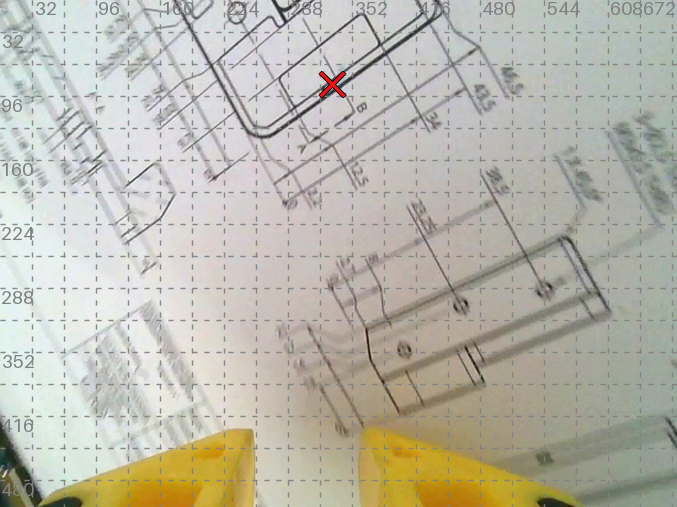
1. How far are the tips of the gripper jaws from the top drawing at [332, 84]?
Approximately 0.073 m.
